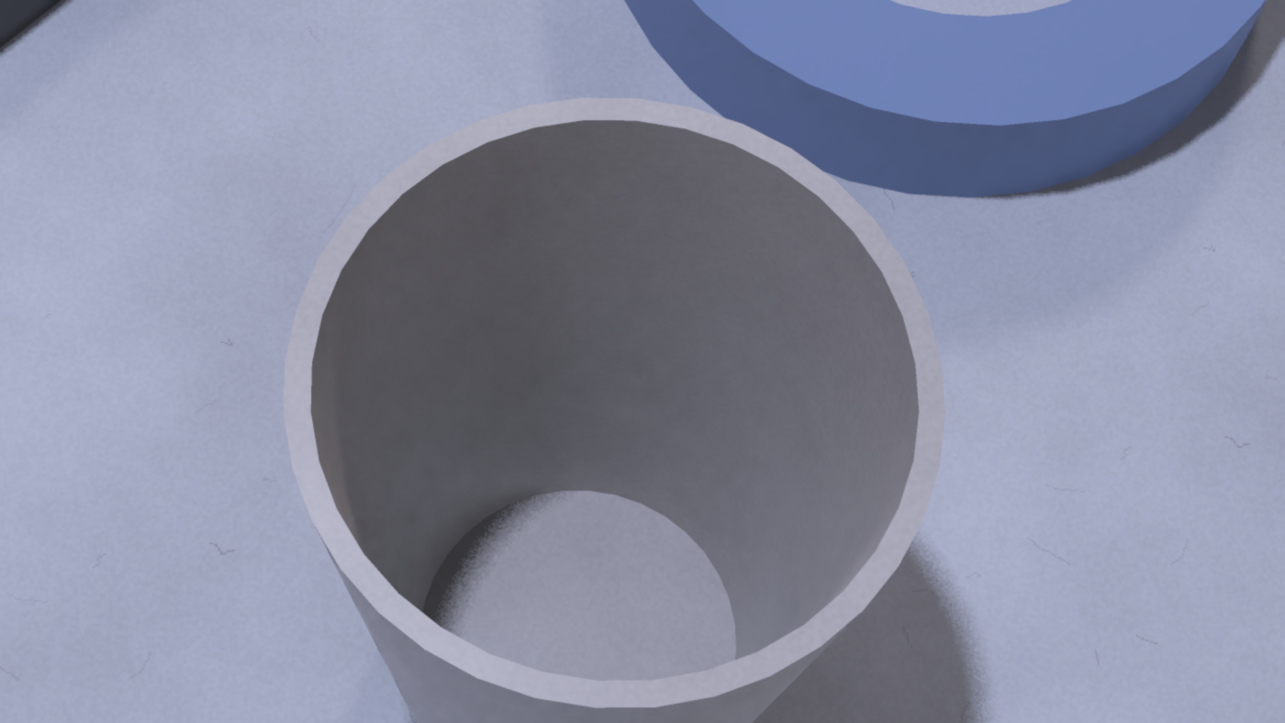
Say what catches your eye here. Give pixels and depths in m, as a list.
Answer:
- cup (610, 416): 0.366 m

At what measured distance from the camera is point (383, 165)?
16.16 inches

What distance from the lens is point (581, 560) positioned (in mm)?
382

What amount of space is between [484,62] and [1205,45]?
114 mm

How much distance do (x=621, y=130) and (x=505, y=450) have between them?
7.7cm

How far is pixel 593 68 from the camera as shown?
42.0 centimetres

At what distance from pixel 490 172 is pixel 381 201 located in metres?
0.016

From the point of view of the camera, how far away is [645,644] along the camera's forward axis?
14.87 inches

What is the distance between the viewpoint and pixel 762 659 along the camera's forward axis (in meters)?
0.280

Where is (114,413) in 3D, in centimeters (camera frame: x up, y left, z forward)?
(-0.8, 8.0, 39.1)

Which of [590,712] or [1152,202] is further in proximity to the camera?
[1152,202]

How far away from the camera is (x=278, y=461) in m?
0.389

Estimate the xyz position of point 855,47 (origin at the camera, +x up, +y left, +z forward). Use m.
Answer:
(0.048, -0.033, 0.397)

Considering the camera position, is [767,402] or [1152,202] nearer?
[767,402]

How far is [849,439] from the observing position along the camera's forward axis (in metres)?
0.321

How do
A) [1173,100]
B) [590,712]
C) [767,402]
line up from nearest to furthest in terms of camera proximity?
[590,712] < [767,402] < [1173,100]

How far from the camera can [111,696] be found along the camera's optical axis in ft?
1.225

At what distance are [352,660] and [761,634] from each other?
0.061 metres
